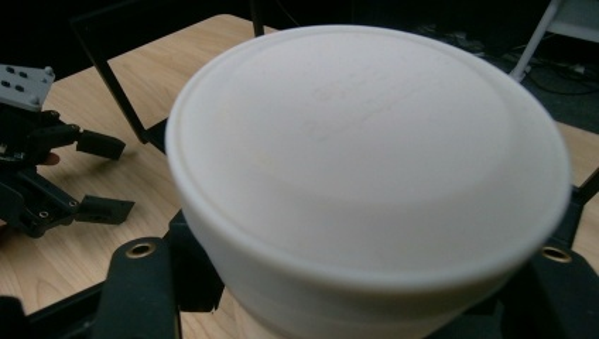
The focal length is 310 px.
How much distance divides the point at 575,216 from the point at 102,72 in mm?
397

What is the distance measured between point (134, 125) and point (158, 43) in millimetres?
263

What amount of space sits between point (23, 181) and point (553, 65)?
2.215 metres

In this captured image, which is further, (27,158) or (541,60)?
(541,60)

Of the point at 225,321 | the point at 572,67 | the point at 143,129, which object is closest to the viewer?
the point at 225,321

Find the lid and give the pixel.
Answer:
[368,149]

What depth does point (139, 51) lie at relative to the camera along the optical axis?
0.486 metres

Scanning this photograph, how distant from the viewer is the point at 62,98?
396 mm

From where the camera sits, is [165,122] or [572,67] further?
[572,67]

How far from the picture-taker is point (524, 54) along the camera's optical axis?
150.2cm

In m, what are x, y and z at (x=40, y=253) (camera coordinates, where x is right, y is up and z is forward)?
(-0.202, -0.066, 0.238)

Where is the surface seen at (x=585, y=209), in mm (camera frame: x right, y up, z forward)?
(225, -32, 240)

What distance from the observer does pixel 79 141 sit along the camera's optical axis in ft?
0.931

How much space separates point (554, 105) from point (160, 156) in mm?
1791

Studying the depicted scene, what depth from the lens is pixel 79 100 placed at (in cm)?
39.1

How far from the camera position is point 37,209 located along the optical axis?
0.202 meters

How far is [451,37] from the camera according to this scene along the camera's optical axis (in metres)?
1.976

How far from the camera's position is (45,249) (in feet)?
0.787
